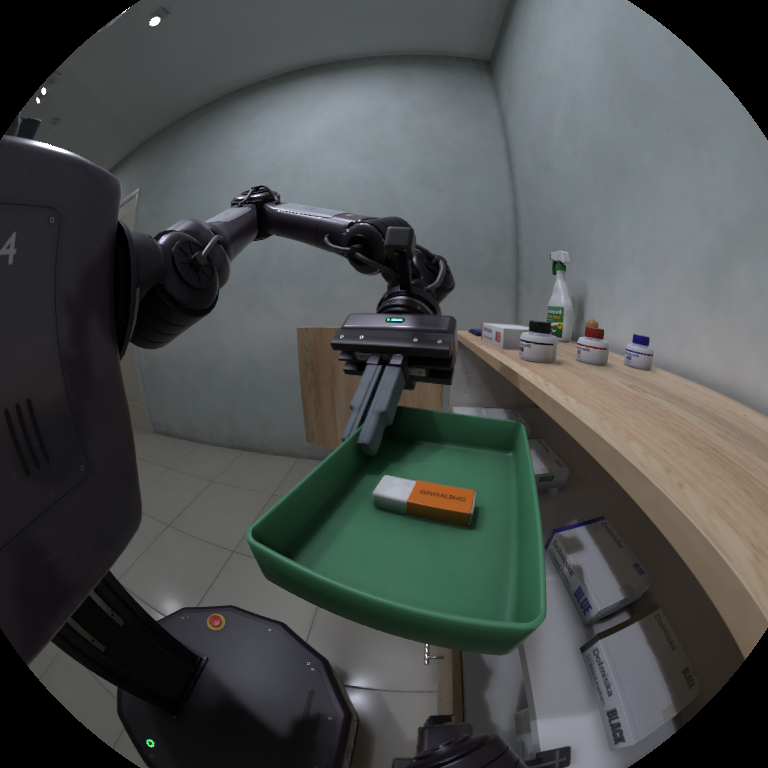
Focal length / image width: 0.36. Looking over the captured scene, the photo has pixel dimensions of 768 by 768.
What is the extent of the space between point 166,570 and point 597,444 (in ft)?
4.272

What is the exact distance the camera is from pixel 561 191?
2.104ft

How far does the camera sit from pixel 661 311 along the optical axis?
1.123ft

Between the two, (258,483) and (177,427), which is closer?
(258,483)

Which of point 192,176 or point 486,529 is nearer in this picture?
point 486,529

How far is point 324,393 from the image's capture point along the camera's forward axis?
1084 mm

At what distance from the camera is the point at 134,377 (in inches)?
62.54

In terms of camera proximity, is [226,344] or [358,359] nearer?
[358,359]

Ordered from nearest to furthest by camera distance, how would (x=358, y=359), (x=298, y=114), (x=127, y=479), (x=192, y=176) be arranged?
(x=127, y=479) < (x=358, y=359) < (x=298, y=114) < (x=192, y=176)

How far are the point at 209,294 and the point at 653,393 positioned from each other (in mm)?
499

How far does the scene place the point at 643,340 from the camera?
334 mm

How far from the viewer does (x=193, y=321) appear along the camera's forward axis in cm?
21.1

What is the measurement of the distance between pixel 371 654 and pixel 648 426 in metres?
0.849

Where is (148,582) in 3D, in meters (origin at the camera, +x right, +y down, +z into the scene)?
(-0.889, 0.749, 0.558)

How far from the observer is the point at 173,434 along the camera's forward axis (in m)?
1.674

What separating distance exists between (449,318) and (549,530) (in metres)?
0.376

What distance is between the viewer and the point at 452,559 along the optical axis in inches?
4.68

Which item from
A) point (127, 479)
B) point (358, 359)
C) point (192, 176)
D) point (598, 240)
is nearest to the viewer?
point (127, 479)

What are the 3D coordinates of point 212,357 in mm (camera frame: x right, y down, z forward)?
(-1051, -162, 1449)

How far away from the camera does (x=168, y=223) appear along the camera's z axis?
48.14 inches

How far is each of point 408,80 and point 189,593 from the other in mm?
2626

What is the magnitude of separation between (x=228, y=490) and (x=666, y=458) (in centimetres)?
157.4

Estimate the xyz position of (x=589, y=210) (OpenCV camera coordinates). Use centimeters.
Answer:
(59.9, -50.6, 52.5)
